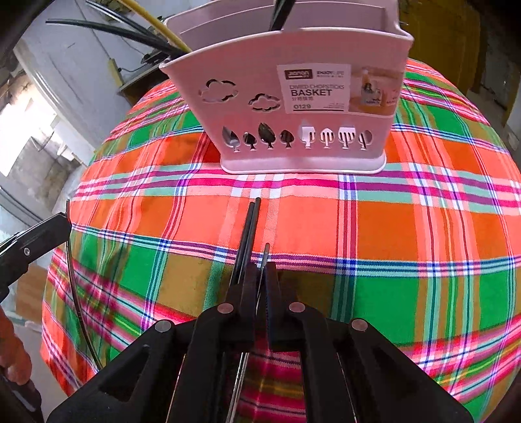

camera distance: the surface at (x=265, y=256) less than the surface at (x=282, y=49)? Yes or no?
No.
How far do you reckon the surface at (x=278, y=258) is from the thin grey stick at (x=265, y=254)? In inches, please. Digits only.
0.4
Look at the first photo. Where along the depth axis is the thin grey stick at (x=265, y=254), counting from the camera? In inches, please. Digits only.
5.1
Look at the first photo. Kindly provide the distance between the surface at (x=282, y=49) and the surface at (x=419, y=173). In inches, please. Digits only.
5.5
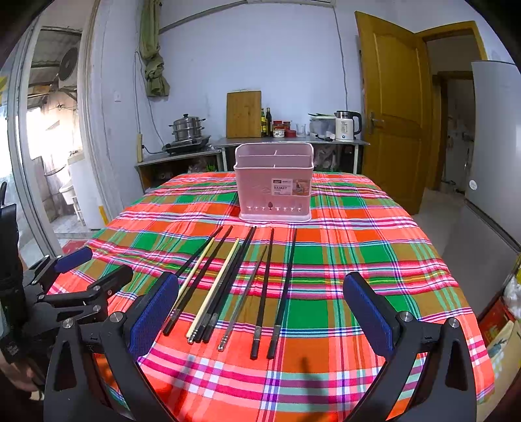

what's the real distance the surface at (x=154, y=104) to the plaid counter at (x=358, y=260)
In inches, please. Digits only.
83.3
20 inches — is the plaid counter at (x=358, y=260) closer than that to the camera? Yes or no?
Yes.
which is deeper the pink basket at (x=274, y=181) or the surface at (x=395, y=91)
surface at (x=395, y=91)
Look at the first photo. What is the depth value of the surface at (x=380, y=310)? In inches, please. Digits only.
3.7
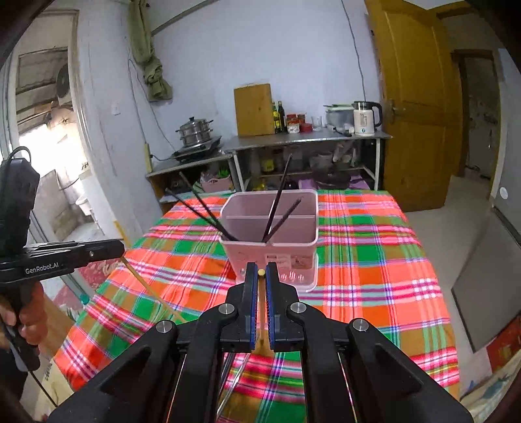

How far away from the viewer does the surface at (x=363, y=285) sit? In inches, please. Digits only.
11.5
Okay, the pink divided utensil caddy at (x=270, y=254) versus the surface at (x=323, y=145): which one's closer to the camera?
pink divided utensil caddy at (x=270, y=254)
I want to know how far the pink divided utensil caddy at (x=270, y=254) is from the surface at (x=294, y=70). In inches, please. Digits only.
64.4
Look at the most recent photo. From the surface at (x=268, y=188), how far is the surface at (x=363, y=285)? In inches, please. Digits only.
59.8
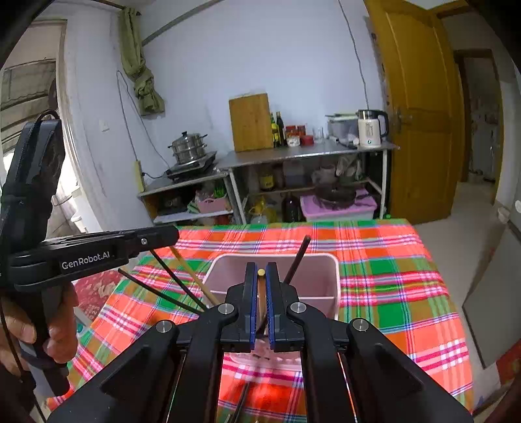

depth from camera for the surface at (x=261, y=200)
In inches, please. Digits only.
65.3
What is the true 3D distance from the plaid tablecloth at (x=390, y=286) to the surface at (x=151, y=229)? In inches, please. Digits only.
14.2
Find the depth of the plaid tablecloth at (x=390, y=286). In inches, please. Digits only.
11.0
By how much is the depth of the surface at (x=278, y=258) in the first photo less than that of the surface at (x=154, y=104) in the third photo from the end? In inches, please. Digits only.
56.2
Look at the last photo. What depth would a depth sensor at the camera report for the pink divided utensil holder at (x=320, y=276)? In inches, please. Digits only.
8.8
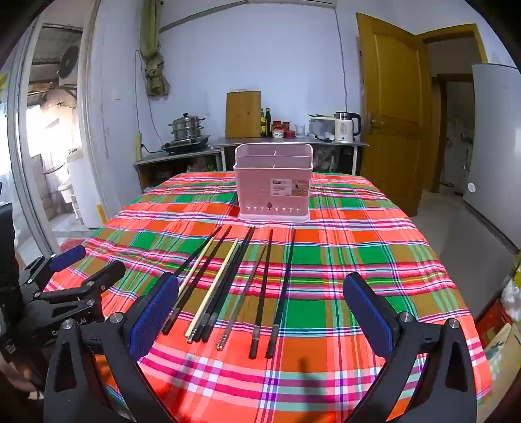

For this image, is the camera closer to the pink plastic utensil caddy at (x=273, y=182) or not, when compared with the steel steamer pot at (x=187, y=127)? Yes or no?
Yes.
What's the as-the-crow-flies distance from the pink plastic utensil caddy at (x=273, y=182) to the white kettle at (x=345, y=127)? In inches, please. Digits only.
48.6
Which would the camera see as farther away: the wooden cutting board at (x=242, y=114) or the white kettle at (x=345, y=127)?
wooden cutting board
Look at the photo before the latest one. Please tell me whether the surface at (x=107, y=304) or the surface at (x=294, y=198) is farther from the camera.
surface at (x=294, y=198)
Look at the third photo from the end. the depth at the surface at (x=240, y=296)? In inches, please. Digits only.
3.5
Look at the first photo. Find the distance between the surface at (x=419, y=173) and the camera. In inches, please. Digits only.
4.8
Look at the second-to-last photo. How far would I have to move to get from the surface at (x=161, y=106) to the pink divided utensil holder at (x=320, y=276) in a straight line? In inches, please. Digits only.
71.1
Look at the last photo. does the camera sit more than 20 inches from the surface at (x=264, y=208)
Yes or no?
No.
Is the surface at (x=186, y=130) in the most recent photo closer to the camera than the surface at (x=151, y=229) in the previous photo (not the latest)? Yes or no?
No.
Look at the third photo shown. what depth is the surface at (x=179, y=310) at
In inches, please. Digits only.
12.5
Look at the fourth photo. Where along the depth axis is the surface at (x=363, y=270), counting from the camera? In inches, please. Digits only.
13.0
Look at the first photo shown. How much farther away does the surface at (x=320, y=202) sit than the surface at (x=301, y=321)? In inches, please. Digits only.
2.6
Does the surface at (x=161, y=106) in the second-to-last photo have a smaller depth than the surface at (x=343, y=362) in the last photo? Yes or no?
No.
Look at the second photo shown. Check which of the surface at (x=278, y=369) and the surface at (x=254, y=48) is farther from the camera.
surface at (x=254, y=48)
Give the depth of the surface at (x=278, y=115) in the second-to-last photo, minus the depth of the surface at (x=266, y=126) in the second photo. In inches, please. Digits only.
-10.5
